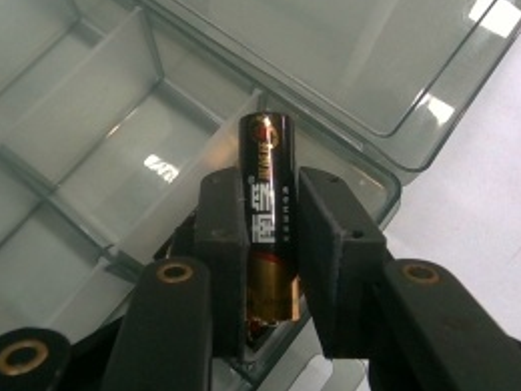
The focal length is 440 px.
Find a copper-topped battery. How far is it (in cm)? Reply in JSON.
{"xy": [265, 127], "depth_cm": 9.5}
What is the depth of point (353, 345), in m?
0.08
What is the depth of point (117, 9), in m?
0.19
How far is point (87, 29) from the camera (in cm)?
18.7
